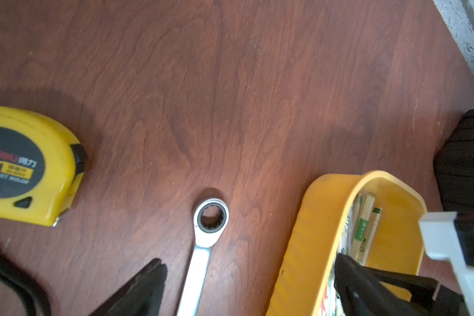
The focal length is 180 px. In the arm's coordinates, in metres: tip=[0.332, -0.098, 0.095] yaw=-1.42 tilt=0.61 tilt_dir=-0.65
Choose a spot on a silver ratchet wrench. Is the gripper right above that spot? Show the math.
Silver ratchet wrench: pixel (207, 233)
Spot straight below the gripper: (215, 211)
Error right in the image ≈ -0.010 m
Error up in the image ≈ -0.014 m
Image right, in the arm's axes = (cos(yaw), sin(yaw)) = (cos(-1.42), sin(-1.42)) = (0.150, -0.989)
Image up, in the arm's axes = (-sin(yaw), cos(yaw)) = (0.989, 0.150)
Move = error right · image right + error up · image up = -0.010 · (0.150, -0.989) + (-0.014) · (0.989, 0.150) = (-0.015, 0.008) m
New position = tip + move = (0.332, -0.098) + (-0.015, 0.008) = (0.317, -0.090) m
Distance to move = √((-0.015)² + 0.008²) = 0.017 m
Lined up (within 0.02 m)? 0.017 < 0.02, so yes
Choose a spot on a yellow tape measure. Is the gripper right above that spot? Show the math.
Yellow tape measure: pixel (43, 157)
Spot straight below the gripper: (215, 211)
Error right in the image ≈ -0.101 m
Error up in the image ≈ 0.051 m
Image right, in the arm's axes = (cos(yaw), sin(yaw)) = (cos(-1.42), sin(-1.42)) = (0.150, -0.989)
Image up, in the arm's axes = (-sin(yaw), cos(yaw)) = (0.989, 0.150)
Move = error right · image right + error up · image up = -0.101 · (0.150, -0.989) + 0.051 · (0.989, 0.150) = (0.035, 0.108) m
New position = tip + move = (0.332, -0.098) + (0.035, 0.108) = (0.367, 0.010) m
Distance to move = √(0.035² + 0.108²) = 0.114 m
Lined up (within 0.02 m)? 0.114 ≥ 0.02, so no
